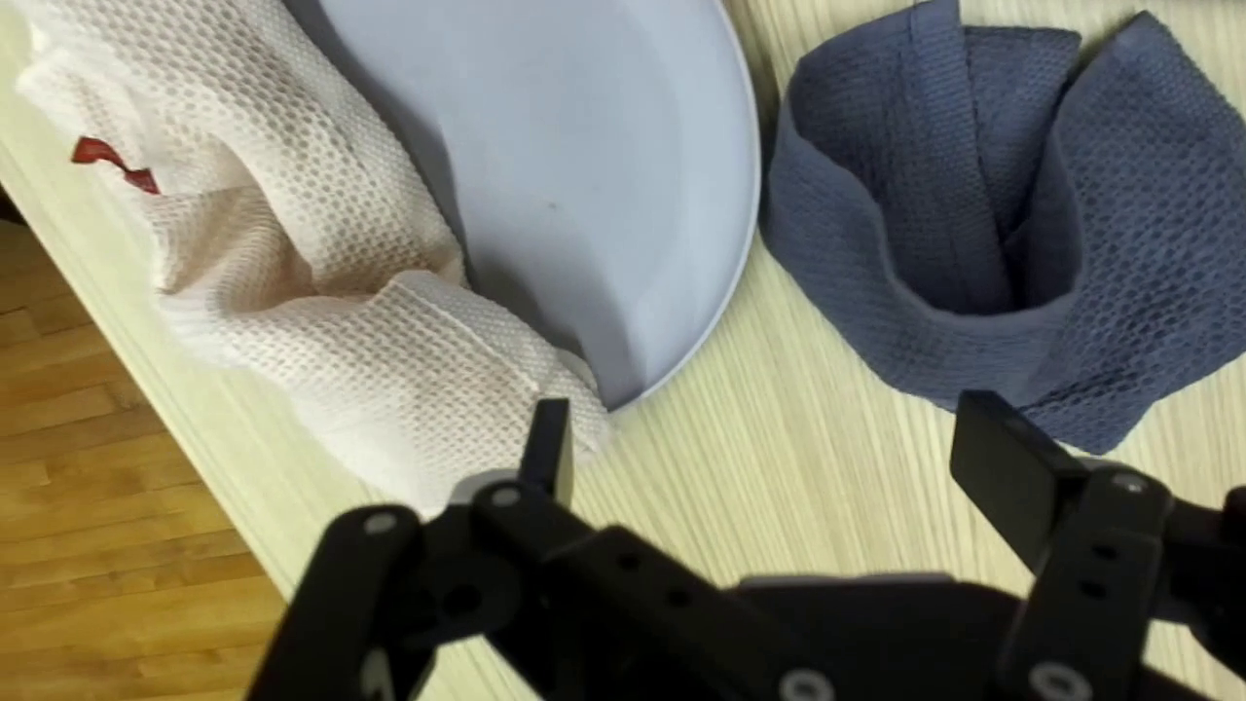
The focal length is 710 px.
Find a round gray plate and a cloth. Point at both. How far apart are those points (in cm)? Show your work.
Round gray plate: at (565, 105), depth: about 30.4 cm
Cloth: at (257, 149), depth: about 29.1 cm
Offset across the image: about 12.7 cm
Depth offset = 30.4 - 29.1 = 1.3 cm
Total distance = sqrt(offset across the image^2 + depth offset^2) = sqrt(12.7^2 + 1.3^2) = 12.8 cm
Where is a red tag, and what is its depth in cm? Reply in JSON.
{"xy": [92, 152], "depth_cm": 28.8}
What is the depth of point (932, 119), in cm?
26.4
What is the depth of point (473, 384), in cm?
28.9
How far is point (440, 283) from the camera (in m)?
0.296
